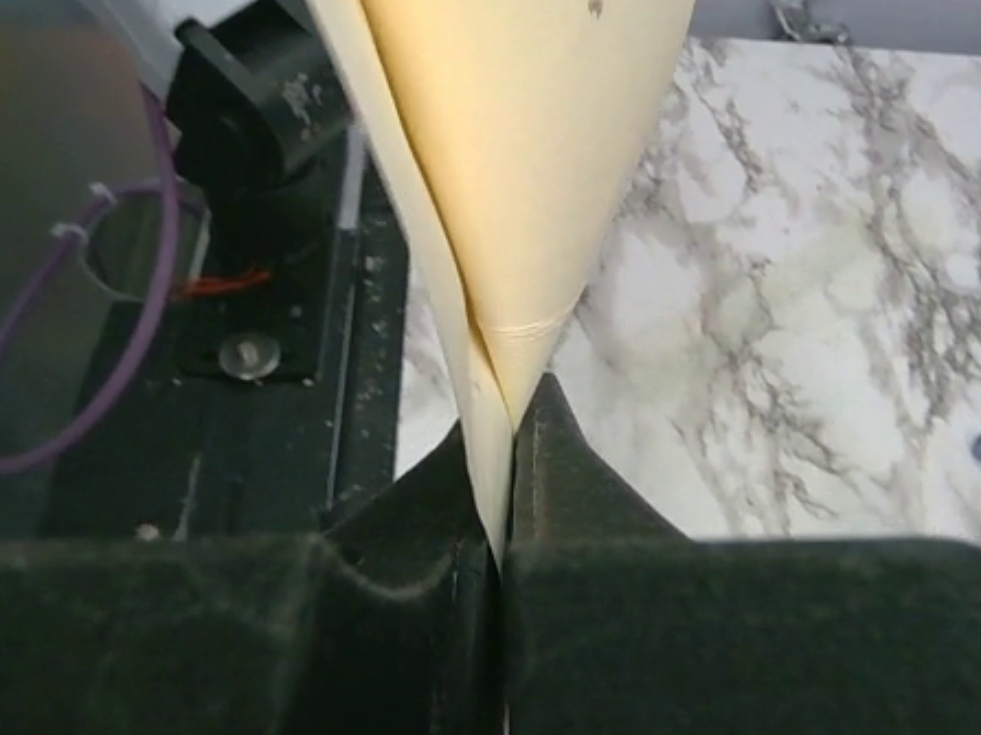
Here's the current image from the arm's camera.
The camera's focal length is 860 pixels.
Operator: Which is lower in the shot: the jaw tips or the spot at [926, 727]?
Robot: the spot at [926, 727]
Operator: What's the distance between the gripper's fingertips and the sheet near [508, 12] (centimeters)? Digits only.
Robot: 7.6
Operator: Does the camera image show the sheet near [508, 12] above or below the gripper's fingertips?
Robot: above
